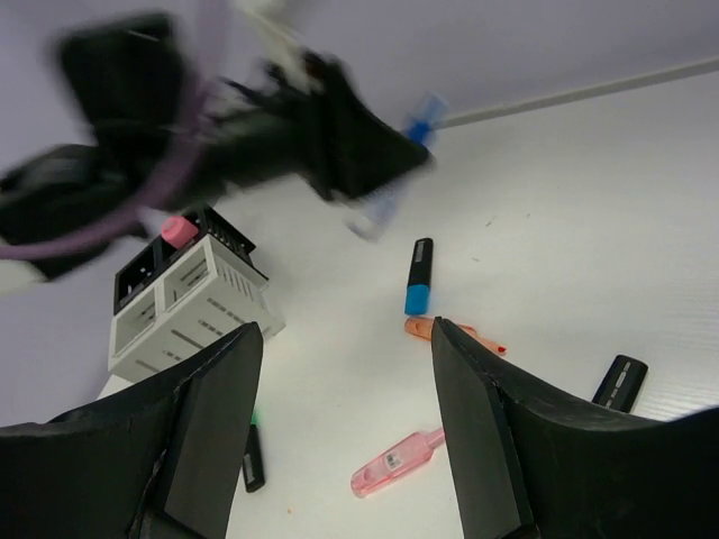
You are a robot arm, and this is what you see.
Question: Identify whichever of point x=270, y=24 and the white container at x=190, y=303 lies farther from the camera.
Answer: I think the white container at x=190, y=303.

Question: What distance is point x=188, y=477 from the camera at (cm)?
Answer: About 8.7cm.

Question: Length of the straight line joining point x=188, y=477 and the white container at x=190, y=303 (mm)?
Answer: Roughly 484mm.

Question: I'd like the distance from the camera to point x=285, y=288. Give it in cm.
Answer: Point x=285, y=288 sits about 66.1cm away.

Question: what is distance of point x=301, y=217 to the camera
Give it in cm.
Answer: Approximately 74.6cm.

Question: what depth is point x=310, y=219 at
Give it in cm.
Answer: Depth: 72.9cm.

